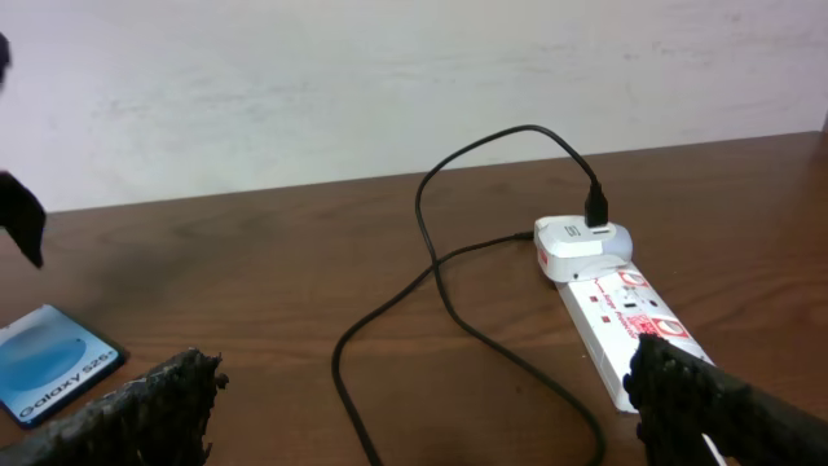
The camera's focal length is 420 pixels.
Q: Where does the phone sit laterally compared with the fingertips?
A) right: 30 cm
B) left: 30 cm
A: B
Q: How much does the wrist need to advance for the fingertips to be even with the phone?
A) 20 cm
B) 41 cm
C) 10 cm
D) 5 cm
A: A
